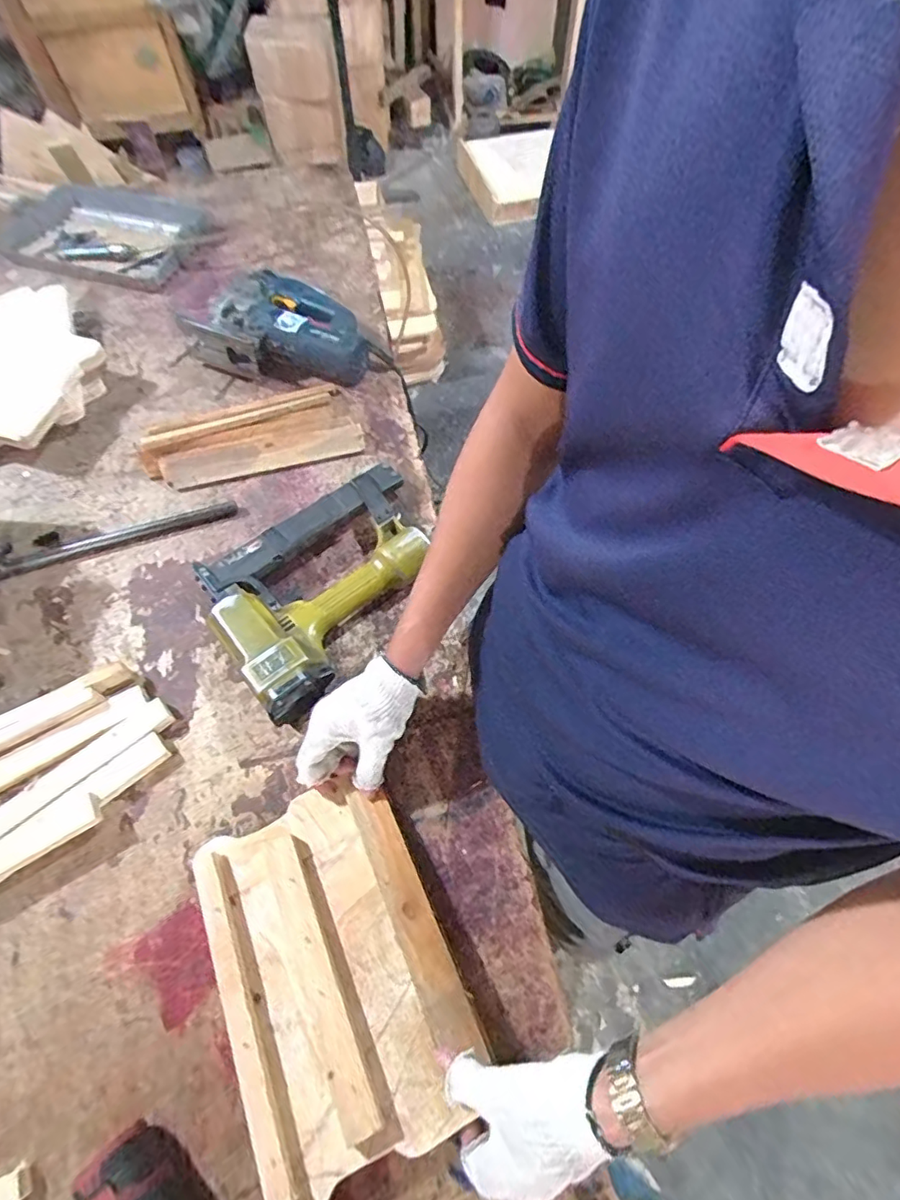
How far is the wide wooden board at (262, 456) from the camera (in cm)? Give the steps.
Opposite edges: (160, 475), (364, 433)
Real span ≈ 28.3 cm
Apparent span = √((364 - 160)² + (475 - 433)²) = 208 px
Focal length ≈ 560 px
Distance = focal length × real span / apparent span = 560 × 28.3 / 208 = 76.2 cm
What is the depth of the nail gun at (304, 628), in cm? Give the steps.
Opposite edges: (226, 649), (428, 538)
Real span ≈ 26.7 cm
Apparent span = √((428 - 226)² + (649 - 538)²) = 230 px
Distance = focal length × real span / apparent span = 560 × 26.7 / 230 = 65.0 cm
